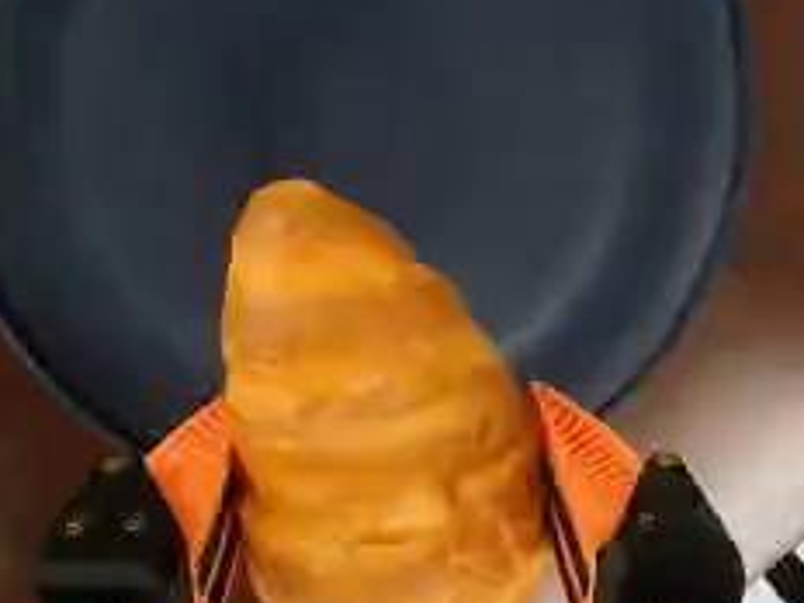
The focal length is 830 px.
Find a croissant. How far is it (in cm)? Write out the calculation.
Pixel: (382, 473)
Edges: (239, 494), (538, 452)
Size in the image = sqrt((538 - 239)^2 + (494 - 452)^2) = 302 px
Real size: about 5.9 cm
Distance = focal length * real size / size in the image = 830 * 5.9 / 302 = 16.2 cm
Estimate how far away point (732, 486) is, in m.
0.313
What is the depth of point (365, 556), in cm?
15.5
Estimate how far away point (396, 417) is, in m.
0.152
